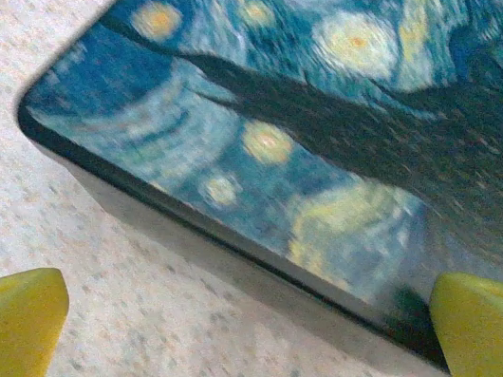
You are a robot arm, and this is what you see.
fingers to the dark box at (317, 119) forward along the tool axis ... 4.5 cm.
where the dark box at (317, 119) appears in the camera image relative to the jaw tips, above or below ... Above.
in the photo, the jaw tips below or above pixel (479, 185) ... Below.
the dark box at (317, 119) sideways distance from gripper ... Right 2.3 cm.
